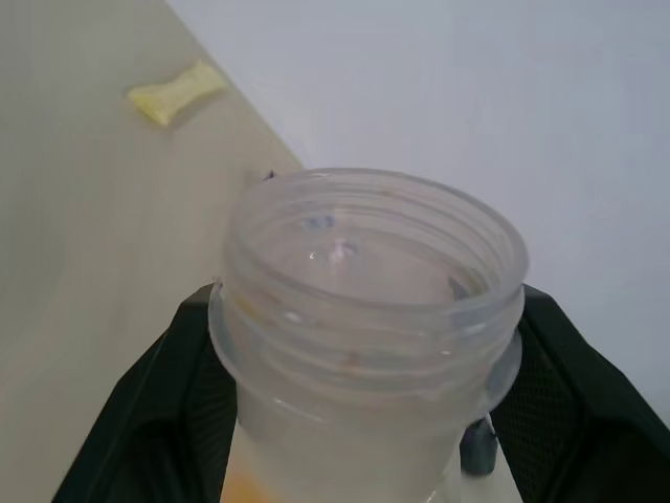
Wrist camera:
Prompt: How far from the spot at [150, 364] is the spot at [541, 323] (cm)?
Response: Straight line: 6.4 cm.

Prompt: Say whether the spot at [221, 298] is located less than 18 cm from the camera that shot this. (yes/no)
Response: Yes.

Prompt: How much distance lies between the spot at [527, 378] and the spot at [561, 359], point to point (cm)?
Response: It comes to 0.9 cm.

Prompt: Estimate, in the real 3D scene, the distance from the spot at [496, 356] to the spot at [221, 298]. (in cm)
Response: I'd say 4.8 cm.

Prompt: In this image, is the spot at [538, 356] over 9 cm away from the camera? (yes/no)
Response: No.

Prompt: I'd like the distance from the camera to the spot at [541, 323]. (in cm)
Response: Depth: 7.0 cm.

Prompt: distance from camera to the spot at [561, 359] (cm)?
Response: Close to 6.3 cm.

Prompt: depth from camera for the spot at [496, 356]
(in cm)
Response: Somewhere near 6.9 cm.

